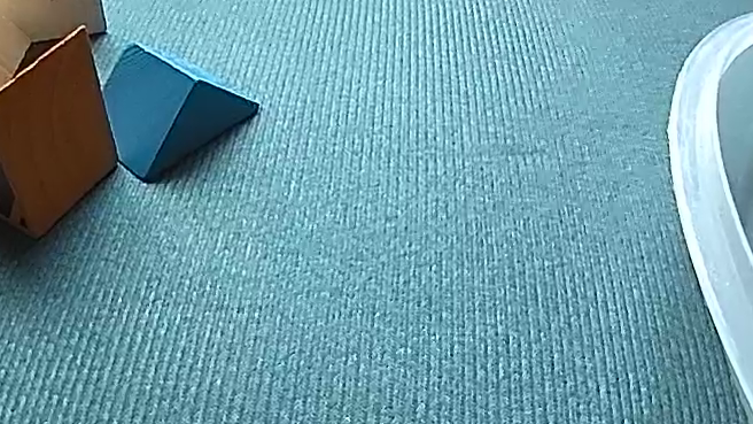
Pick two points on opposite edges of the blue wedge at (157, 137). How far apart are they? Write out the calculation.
Physical size ≈ 3.0 cm
Opposite edges: (135, 176), (198, 67)
Size in the image = √((198 − 135)² + (176 − 67)²) = 126 px
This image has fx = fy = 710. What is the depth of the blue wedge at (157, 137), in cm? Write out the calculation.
Depth = focal length × physical size ÷ size in the image = 710 × 3.0 ÷ 126 = 16.9 cm
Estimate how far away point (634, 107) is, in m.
0.184
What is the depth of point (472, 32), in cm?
20.4
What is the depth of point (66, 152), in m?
0.153
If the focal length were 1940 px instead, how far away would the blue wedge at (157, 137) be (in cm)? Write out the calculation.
Depth = focal length × physical size ÷ size in the image = 1940 × 3.0 ÷ 126 = 46.2 cm
